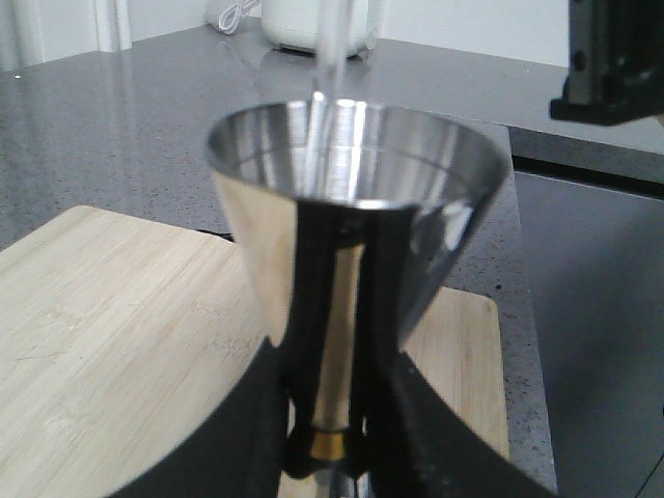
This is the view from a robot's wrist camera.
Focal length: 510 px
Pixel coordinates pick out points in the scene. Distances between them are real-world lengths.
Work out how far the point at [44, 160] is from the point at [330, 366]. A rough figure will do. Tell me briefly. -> About 44 centimetres.
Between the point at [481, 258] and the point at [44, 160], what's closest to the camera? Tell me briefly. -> That would be the point at [481, 258].
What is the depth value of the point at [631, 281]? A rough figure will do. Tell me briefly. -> Maybe 71 centimetres.
